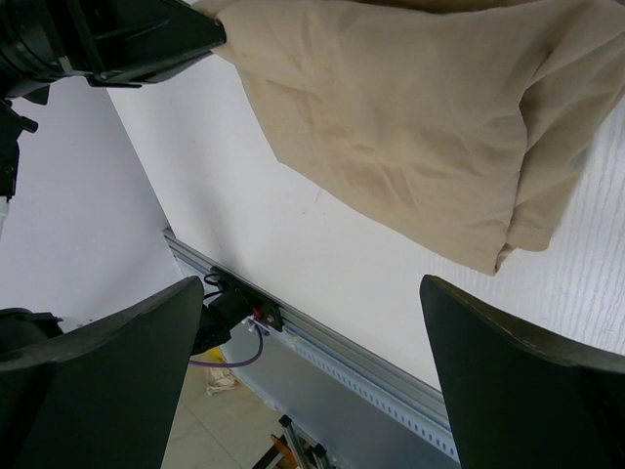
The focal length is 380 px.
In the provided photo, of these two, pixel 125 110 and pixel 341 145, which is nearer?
pixel 341 145

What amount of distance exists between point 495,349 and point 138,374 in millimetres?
89

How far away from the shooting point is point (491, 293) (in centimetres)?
31.6

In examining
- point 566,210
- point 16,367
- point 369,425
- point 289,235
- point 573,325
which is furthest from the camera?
point 369,425

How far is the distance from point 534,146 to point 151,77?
0.262 meters

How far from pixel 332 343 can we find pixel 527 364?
0.523m

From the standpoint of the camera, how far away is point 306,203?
0.433 m

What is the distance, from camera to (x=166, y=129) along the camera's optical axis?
58.5 cm

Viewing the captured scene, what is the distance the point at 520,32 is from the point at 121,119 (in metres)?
0.706

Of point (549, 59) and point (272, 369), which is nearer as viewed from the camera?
point (549, 59)

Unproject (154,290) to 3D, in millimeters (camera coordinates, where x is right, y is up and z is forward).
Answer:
(-391, -125, 934)

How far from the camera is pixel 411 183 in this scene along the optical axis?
0.256 metres

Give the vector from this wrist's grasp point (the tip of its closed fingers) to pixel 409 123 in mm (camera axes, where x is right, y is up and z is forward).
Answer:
(60, 88, 82)

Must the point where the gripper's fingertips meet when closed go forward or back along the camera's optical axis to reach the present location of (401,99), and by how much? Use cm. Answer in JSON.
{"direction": "forward", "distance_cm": 7.6}

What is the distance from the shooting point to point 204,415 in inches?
118.66

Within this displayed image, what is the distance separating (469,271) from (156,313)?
0.275 m

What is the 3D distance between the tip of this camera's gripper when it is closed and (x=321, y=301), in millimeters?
390

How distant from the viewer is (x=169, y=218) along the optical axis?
31.91 inches

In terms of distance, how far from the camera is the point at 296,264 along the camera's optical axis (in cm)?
52.7

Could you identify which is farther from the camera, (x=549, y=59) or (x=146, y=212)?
(x=146, y=212)

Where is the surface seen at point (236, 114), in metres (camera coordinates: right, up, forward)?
(-0.088, 0.143, 0.435)

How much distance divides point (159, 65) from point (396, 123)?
164mm

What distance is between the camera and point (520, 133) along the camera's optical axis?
0.634ft

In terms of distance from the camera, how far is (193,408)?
3.075 metres

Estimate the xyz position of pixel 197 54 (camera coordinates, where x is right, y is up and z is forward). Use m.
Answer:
(-0.077, 0.124, 0.252)

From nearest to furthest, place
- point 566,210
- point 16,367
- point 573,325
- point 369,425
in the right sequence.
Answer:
1. point 16,367
2. point 566,210
3. point 573,325
4. point 369,425

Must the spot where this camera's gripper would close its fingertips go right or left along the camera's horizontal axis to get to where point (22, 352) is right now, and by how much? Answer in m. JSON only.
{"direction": "left", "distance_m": 0.060}
